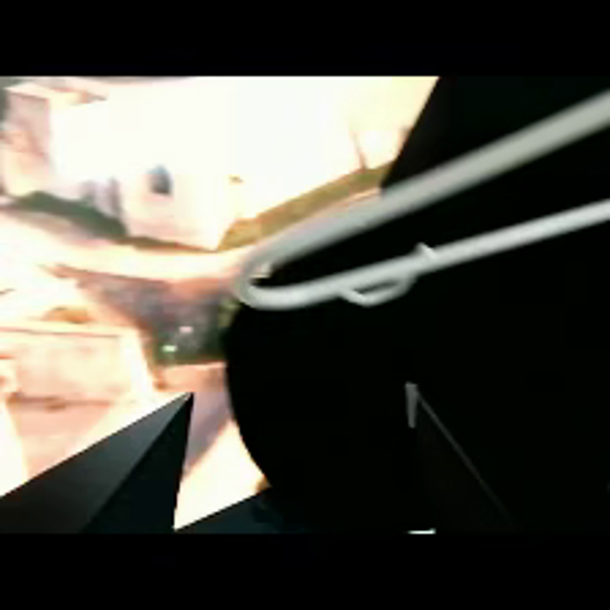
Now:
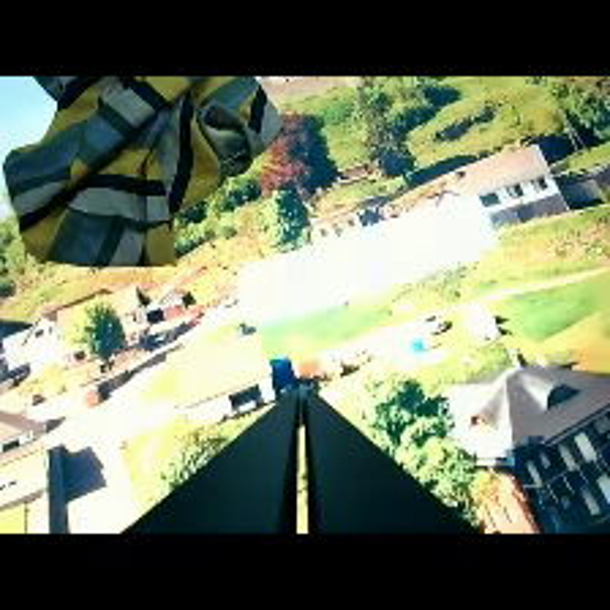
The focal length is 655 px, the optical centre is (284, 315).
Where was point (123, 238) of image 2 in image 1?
out of view
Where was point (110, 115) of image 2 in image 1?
out of view
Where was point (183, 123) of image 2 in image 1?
out of view
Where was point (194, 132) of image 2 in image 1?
out of view
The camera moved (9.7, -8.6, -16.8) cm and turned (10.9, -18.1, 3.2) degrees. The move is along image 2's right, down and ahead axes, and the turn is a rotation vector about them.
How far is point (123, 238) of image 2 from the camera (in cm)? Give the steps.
Same point in image 1: out of view, so can't triangulate
Depth by eye ~ 61.6 cm
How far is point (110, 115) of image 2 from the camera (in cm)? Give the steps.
Same point in image 1: out of view, so can't triangulate
Depth by eye ~ 59.9 cm
